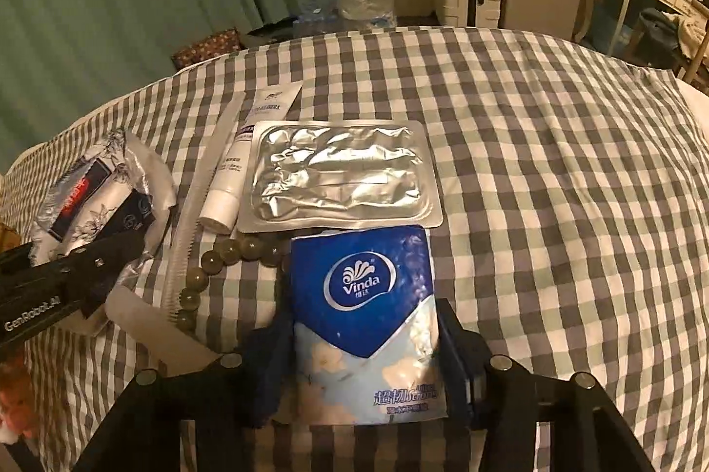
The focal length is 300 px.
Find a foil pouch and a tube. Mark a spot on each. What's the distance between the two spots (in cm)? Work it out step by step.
Foil pouch: pixel (340, 174), depth ≈ 13.7 cm
Tube: pixel (228, 186), depth ≈ 13.9 cm
Difference across the image ≈ 5.8 cm
Depth difference = 13.9 - 13.7 = 0.2 cm
Total distance = √(difference across the image² + depth difference²) = √(5.8² + 0.2²) = 5.8 cm
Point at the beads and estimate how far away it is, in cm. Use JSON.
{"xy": [220, 262], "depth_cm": 13.6}
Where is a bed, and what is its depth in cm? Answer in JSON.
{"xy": [537, 152], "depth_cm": 14.0}
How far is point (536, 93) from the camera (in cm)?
15.4
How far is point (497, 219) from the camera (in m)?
0.129
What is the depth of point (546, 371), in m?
0.092
